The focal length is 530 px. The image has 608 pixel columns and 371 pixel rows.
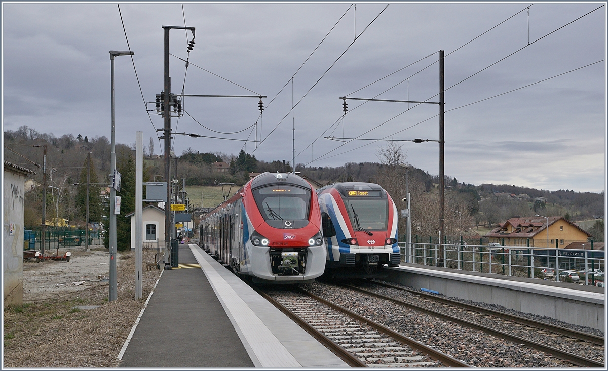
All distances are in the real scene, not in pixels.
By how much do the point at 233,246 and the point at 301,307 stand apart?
6.38 m

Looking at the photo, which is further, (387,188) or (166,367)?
(387,188)

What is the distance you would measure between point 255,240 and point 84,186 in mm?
70844

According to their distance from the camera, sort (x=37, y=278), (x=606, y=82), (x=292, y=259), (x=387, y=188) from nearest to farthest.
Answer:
(x=606, y=82)
(x=292, y=259)
(x=37, y=278)
(x=387, y=188)

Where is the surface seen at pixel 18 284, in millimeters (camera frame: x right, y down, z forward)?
(-8036, 2781, 14969)

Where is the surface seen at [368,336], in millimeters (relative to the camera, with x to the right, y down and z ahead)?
(1187, 2775, 9773)

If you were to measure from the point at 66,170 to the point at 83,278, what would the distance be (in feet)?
178

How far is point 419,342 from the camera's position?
8.77 m

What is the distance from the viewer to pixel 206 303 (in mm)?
12945

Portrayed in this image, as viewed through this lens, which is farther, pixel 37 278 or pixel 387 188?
pixel 387 188

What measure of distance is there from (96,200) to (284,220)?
70534 mm

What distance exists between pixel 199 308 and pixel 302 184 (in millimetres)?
6144

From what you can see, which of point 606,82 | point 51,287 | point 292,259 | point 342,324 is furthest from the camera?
point 51,287

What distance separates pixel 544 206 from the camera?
209 feet

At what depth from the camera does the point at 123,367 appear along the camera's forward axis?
6969mm

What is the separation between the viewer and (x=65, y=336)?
29.7ft

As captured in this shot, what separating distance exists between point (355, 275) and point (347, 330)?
8.73 m

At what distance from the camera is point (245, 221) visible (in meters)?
16.5

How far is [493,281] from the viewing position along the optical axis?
50.0 feet

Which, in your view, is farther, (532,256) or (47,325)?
(532,256)

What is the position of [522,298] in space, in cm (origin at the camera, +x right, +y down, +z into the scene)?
(565, 292, 1377)

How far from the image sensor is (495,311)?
12828 mm

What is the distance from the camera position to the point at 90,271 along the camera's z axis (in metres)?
30.0
